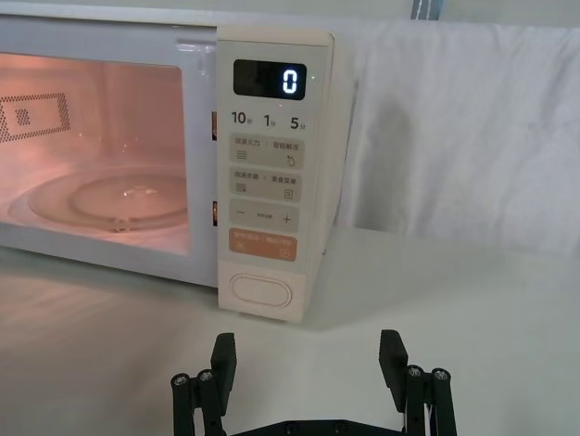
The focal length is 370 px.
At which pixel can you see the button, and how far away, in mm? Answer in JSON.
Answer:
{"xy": [261, 291], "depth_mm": 325}

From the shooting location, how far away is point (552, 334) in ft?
1.198

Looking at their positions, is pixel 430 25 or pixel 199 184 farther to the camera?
pixel 430 25

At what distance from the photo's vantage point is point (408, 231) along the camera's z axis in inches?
25.31

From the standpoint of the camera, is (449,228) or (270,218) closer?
(270,218)

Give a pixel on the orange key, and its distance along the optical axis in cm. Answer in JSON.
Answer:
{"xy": [263, 245], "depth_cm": 30.6}

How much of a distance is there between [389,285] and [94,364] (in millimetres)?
307

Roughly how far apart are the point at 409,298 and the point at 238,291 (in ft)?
0.645

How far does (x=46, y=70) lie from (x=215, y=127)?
1.340 ft

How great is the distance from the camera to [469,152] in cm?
57.7

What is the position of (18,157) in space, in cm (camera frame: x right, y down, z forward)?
(-37.4, -8.4, 49.9)

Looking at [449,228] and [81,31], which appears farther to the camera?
[449,228]

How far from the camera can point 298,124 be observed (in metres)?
0.263

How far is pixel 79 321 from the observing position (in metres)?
0.330

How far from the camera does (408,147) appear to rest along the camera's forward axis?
0.591m

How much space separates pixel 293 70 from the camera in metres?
0.250

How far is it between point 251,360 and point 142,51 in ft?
0.839

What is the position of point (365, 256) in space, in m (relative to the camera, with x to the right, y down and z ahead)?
(0.100, 0.051, 0.484)

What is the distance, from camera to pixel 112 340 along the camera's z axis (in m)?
0.312
